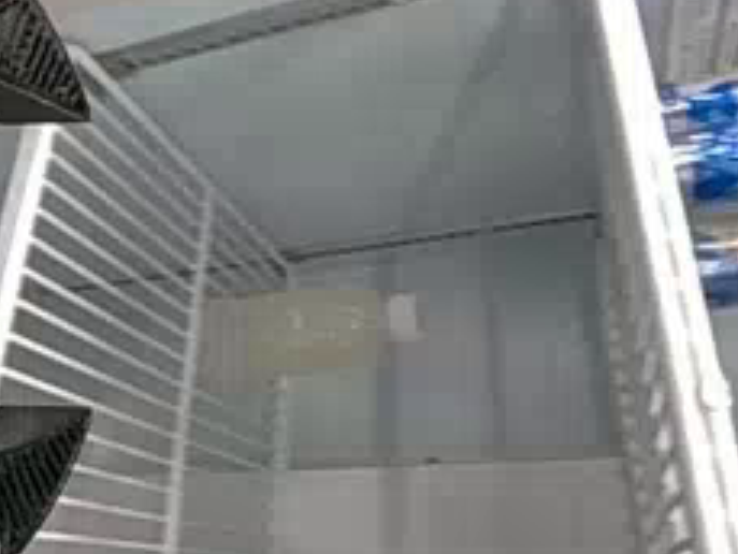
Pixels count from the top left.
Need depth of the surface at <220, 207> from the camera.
Maybe 555 millimeters.
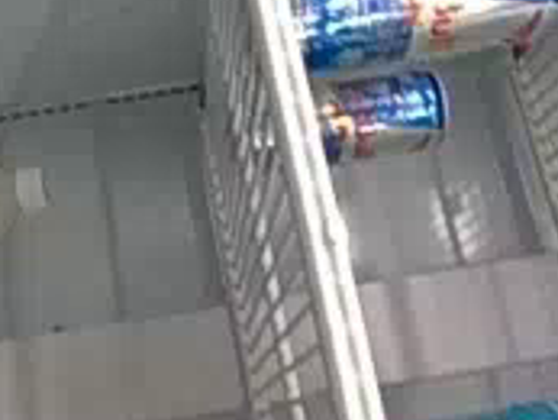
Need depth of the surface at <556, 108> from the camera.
Maybe 609 millimeters.
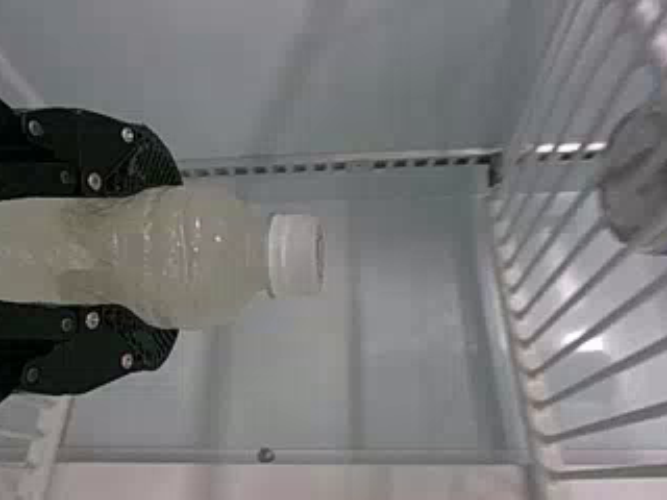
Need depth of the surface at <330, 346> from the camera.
Maybe 300 millimeters.
